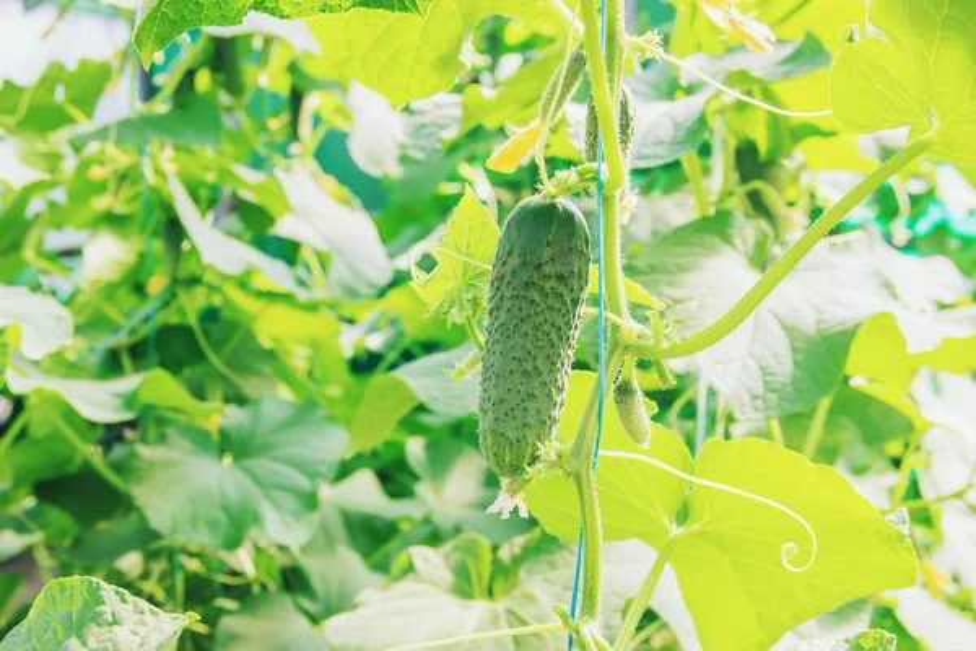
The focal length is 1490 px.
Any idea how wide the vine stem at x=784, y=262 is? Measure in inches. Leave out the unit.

0.2

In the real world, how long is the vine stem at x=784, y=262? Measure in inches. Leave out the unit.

5.7

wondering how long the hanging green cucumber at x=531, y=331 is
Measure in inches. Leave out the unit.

4.2

